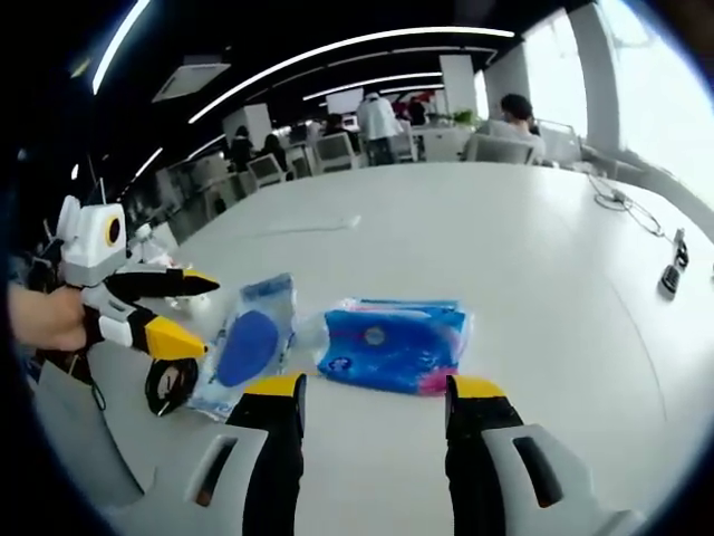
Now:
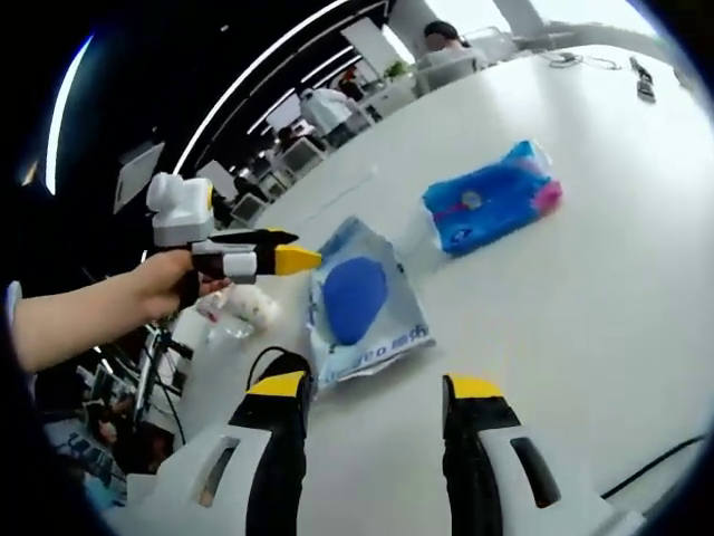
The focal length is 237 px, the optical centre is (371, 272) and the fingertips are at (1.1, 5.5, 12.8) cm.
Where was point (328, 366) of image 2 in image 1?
[202, 392]
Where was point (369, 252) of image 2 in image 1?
[278, 318]
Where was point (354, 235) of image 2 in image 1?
[279, 292]
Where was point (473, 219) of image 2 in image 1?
[361, 356]
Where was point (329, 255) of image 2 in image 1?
[256, 294]
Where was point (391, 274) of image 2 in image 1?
[277, 352]
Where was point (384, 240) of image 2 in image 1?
[291, 317]
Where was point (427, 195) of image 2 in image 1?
[331, 315]
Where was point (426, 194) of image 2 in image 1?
[331, 313]
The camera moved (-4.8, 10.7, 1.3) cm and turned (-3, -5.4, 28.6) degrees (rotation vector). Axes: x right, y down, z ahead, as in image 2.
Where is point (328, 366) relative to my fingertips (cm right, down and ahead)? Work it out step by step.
Same point in image 1: (202, 392)
Lens distortion: too large to triangulate
Depth by eye: about 19.6 cm
Right of the camera: about -3.8 cm
Down from the camera: about 8.4 cm
From the fingertips = (right, down, depth) - fingertips = (-3.8, 8.4, 19.6) - (1.1, 5.5, 12.8) = (-4.9, 2.9, 6.8) cm
Is that point where the fingertips would close? no
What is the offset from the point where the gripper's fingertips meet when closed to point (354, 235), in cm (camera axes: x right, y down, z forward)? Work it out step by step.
Same point in image 1: (279, 292)
Lens distortion: small
Without the rotation = (279, 292) rotated by (3, 5.4, -28.6) degrees = (320, 314)
Disparity in y = 314 - 235 = 79 px
Pixels from centre = 314 - 272 = 42 px
Depth = (focal length * move down - pixels from centre * move ahead) / disparity = (237 * 10.7 - 42 * 1.3) / 79 = (2535.9 - 54.6) / 79 = 2481.3 / 79 = 31.4 cm
Right of the camera = (x - centre x) * depth / focal length = (354 - 371) * 31.4 / 237 = -2.3 cm
Down from the camera = (y - centre y) * depth / focal length = (235 - 272) * 31.4 / 237 = -4.9 cm
From the fingertips = (right, down, depth) - fingertips = (-2.3, -4.9, 31.4) - (1.1, 5.5, 12.8) = (-3.4, -10.4, 18.6) cm
Is that point where the fingertips would close? no
